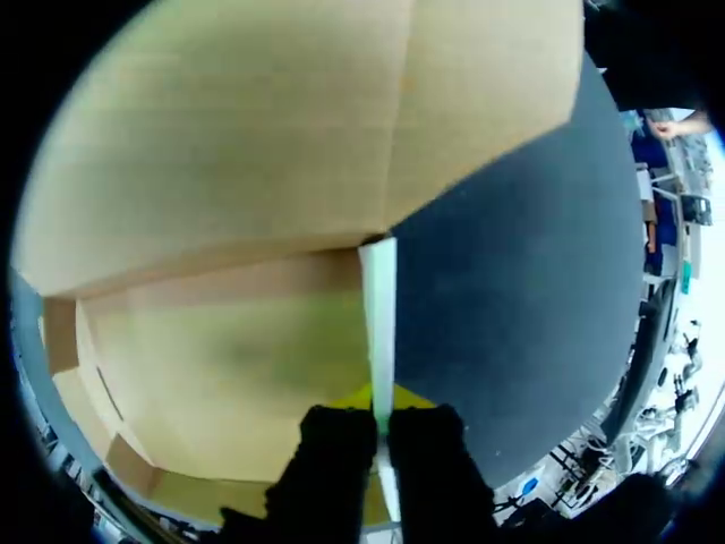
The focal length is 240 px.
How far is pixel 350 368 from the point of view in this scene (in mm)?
110

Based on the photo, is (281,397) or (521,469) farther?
(521,469)

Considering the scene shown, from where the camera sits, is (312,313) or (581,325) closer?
(312,313)

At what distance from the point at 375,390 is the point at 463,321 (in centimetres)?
6.1

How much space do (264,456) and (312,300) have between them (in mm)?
119

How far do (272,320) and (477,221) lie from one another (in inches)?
4.21

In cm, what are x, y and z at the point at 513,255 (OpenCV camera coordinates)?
(7.4, -1.9, 11.4)

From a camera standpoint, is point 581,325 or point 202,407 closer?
point 202,407

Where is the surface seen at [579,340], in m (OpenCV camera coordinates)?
(0.177, 0.044, 0.150)

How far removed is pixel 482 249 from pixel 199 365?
16.0 cm

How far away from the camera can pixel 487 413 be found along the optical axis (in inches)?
5.24

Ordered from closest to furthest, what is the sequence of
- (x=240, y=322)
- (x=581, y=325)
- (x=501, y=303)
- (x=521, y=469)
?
1. (x=240, y=322)
2. (x=501, y=303)
3. (x=581, y=325)
4. (x=521, y=469)

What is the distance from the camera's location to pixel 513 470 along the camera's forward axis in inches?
6.81

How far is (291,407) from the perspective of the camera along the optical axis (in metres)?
0.11

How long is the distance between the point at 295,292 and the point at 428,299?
0.06m

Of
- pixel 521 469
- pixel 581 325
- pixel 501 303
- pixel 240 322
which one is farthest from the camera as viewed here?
pixel 521 469

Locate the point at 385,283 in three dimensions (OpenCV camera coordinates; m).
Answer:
(0.002, -0.002, 0.066)

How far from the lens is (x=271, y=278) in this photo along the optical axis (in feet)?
0.30

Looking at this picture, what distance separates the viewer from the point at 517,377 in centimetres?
13.3

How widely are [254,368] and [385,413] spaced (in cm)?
7.1

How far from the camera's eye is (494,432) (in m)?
0.14

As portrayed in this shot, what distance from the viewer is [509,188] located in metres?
0.11

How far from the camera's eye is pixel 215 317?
92 millimetres
